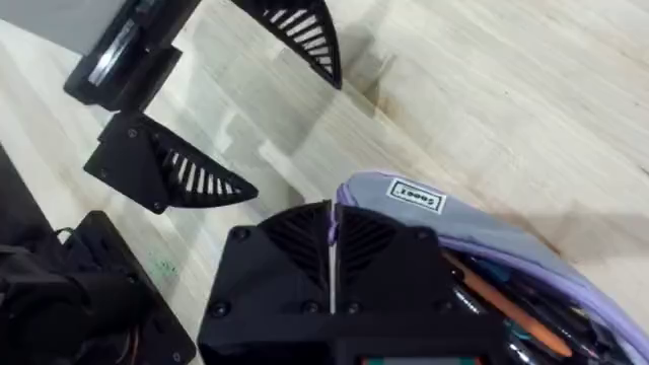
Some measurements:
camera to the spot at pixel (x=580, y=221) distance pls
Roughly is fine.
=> About 27 centimeters
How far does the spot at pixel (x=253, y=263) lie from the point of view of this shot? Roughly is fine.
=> About 10 centimeters
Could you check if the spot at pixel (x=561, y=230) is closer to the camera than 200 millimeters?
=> No
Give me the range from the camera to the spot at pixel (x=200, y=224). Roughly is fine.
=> About 38 centimeters
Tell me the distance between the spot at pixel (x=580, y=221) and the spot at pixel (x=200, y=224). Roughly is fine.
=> About 33 centimeters
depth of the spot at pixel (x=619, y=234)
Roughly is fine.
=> About 26 centimeters
